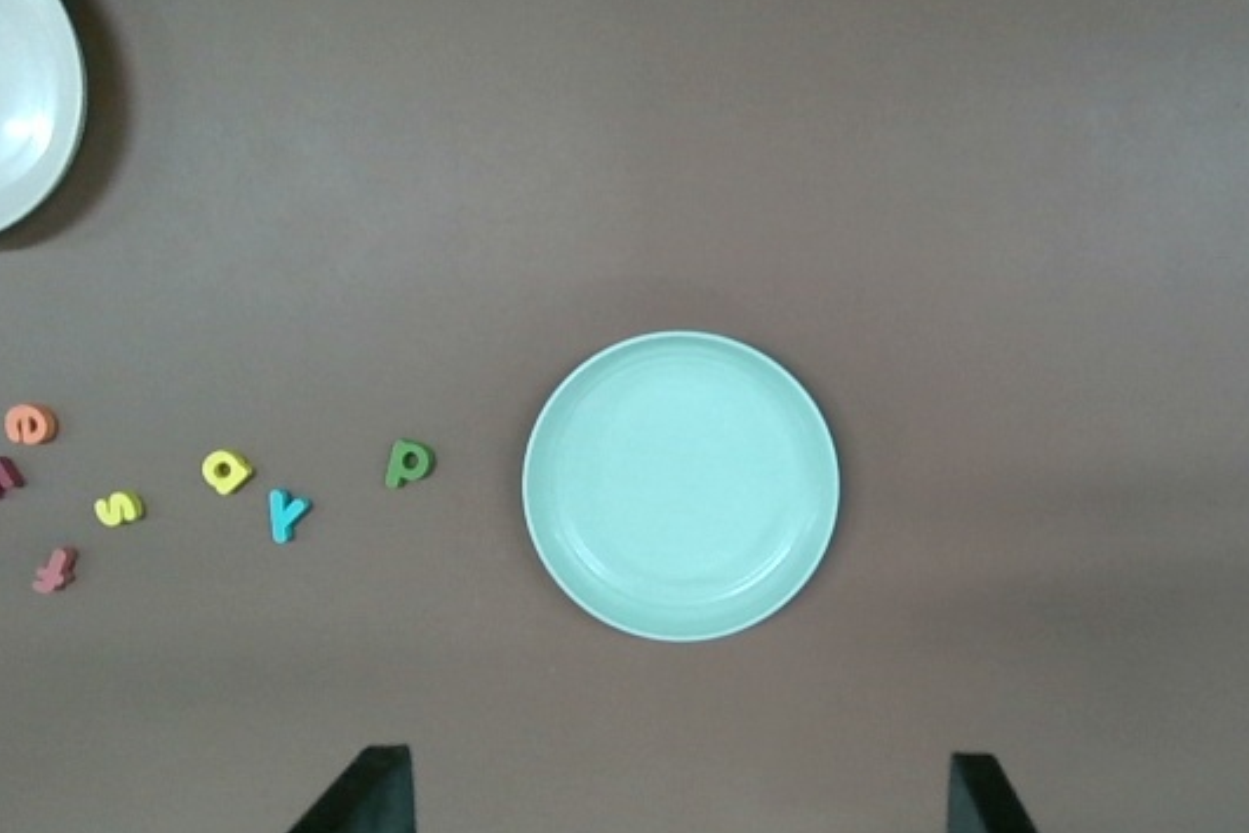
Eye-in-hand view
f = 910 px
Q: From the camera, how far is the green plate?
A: ~591mm.
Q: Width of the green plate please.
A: ~198mm.
